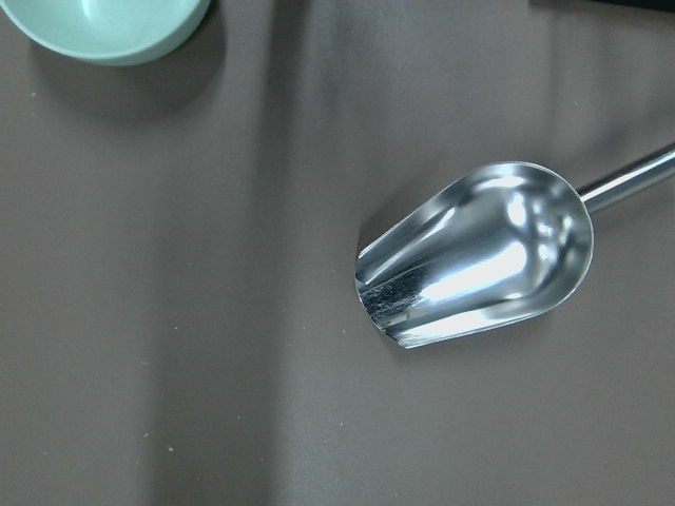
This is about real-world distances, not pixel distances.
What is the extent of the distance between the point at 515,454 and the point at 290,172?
24.7 cm

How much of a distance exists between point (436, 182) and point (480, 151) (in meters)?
0.037

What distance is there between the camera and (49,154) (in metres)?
0.334

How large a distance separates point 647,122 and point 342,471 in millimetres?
318

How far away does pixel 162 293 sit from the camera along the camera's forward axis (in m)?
0.334

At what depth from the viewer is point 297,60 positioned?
0.334 metres

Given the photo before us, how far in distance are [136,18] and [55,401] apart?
267 millimetres

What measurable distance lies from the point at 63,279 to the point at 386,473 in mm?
258

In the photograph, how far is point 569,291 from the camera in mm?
292

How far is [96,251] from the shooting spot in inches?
13.13

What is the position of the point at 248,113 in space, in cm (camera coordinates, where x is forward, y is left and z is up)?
(33.4, 6.2, 9.5)

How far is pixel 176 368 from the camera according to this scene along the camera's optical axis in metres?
0.333

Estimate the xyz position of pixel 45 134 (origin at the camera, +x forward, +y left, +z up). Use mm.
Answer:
(334, 201, 80)

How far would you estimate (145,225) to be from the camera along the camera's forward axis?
33.4 cm

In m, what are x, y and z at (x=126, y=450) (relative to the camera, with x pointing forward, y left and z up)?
(0.333, 0.145, -0.136)

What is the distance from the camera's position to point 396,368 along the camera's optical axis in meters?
0.334

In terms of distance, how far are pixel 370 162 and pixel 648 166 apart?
0.570 ft

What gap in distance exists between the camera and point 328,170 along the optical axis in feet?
1.096
